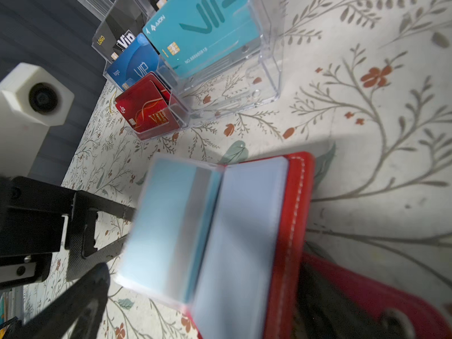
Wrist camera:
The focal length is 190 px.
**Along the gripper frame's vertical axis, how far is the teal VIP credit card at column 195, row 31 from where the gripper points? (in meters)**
The gripper's vertical error to the teal VIP credit card at column 195, row 31, expressed in its own frame, is 0.109 m up.

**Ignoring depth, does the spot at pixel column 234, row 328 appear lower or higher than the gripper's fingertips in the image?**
In the image, the spot at pixel column 234, row 328 appears lower than the gripper's fingertips.

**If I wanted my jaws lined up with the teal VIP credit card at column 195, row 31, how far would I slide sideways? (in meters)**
Compared with the fingertips, the teal VIP credit card at column 195, row 31 sits off to the side by 0.004 m to the left.

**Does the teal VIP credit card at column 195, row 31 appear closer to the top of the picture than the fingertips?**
Yes.

